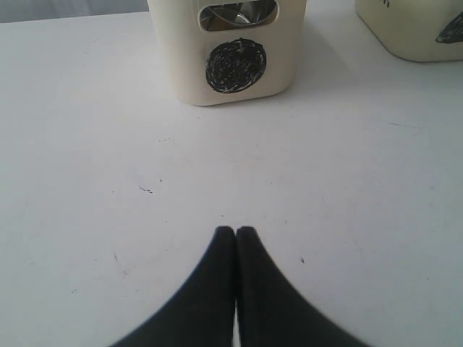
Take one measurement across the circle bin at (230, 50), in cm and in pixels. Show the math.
True size: about 14.7 cm
Opposite edges: (163, 52), (297, 52)
Size in pixels = 297 - 163 = 134 px
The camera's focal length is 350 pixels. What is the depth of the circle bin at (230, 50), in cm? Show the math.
Depth = focal length * true size / size in pixels = 350 * 14.7 / 134 = 38.4 cm
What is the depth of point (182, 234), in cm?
28.2
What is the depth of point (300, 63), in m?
0.486
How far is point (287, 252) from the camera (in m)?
0.267
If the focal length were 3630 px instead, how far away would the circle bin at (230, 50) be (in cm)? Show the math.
Depth = focal length * true size / size in pixels = 3630 * 14.7 / 134 = 398.2 cm
